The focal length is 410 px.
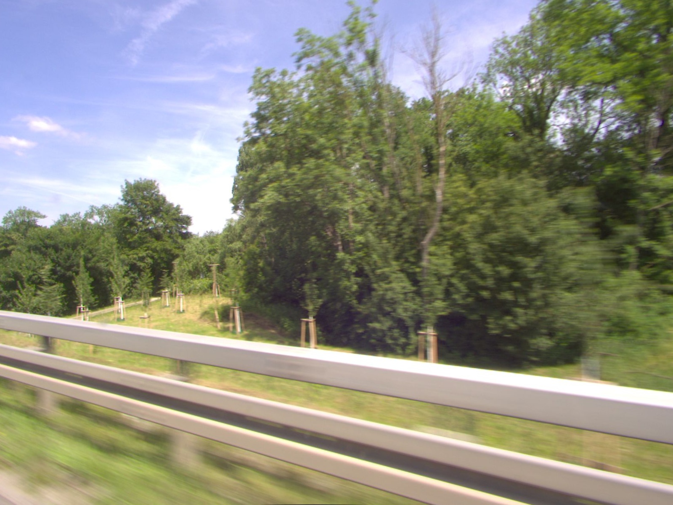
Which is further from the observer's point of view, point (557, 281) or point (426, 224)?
point (426, 224)

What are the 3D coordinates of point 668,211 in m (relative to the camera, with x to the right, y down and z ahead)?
(17.00, -2.00, 22.41)

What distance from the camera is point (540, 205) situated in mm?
18276

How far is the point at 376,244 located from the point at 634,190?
45.6 ft

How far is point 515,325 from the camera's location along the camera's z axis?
58.6ft

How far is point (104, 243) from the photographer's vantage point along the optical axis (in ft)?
166

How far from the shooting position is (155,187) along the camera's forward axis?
197ft

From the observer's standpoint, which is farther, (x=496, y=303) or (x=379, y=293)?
(x=379, y=293)

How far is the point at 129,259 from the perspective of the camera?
189 feet

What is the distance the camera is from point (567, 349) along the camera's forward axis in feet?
62.4

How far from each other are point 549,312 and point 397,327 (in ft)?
24.6

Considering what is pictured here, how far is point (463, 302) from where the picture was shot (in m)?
18.9

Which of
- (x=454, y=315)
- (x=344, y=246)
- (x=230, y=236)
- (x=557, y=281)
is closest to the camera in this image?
(x=557, y=281)

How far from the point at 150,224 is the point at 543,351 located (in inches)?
2149

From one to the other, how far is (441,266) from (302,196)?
786cm

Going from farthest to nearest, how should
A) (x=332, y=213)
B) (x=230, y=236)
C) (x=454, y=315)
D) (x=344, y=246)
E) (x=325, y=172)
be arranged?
(x=230, y=236) → (x=344, y=246) → (x=332, y=213) → (x=454, y=315) → (x=325, y=172)

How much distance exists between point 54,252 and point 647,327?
5096 centimetres

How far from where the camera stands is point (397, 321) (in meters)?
22.3

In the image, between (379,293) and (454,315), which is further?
(454,315)

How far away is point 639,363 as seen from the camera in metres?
17.0

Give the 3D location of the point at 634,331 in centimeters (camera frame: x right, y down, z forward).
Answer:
(1273, 326, 1846)

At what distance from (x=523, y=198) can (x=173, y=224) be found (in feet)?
164

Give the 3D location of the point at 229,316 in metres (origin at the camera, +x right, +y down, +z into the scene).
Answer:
(-8.71, 4.95, 32.80)
